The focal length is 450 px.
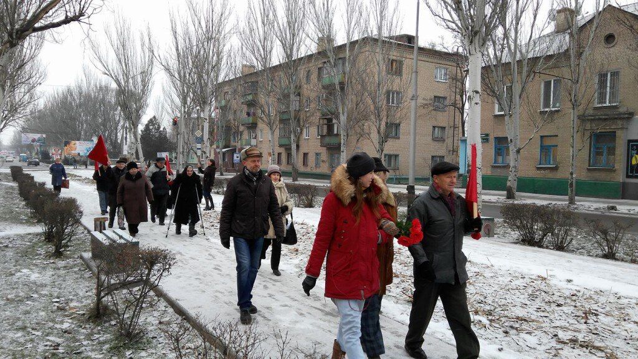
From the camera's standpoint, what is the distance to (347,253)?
3391 millimetres

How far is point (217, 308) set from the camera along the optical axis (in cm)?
533

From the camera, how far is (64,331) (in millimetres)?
4781

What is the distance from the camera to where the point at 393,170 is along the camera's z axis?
39281mm

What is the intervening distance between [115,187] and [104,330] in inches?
308

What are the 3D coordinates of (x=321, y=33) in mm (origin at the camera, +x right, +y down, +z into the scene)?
(189, -9810, 30203)

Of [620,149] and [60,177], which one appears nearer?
[60,177]

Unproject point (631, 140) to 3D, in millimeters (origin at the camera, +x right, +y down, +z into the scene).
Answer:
(16547, -2062, 23719)

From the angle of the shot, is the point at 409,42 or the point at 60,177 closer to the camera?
the point at 60,177

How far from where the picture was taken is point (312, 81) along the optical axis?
38.2 metres

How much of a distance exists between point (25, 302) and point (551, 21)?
22.0m

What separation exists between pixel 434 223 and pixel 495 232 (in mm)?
8984

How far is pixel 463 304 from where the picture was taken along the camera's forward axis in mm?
3805

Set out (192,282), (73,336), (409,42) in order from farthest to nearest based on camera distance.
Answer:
(409,42) → (192,282) → (73,336)

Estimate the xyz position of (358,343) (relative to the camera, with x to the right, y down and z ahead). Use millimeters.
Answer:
(295, 1218, 3336)

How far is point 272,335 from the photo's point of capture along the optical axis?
4535 millimetres

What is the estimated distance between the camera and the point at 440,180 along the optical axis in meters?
3.93

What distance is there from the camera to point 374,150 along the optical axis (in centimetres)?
3928

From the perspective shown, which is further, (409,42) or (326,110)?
(409,42)

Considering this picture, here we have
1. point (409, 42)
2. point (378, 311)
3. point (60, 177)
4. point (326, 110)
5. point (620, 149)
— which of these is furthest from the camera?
point (409, 42)

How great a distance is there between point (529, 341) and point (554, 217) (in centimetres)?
585

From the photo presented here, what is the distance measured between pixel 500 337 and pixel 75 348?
4.31 m

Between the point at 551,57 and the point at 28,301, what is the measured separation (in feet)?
92.9
